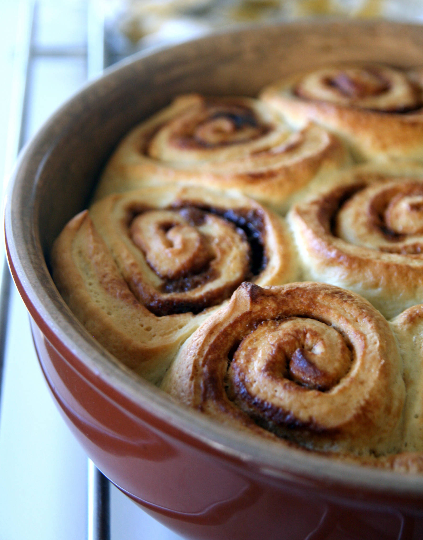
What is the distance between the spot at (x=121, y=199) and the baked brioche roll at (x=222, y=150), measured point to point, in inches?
1.7
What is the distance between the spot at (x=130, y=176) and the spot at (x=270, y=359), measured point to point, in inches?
4.2
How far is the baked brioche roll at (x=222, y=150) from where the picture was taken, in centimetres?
30.5
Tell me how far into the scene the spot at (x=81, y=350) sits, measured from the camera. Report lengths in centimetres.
20.7
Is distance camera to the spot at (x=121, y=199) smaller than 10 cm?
no
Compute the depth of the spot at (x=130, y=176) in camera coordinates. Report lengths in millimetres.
301
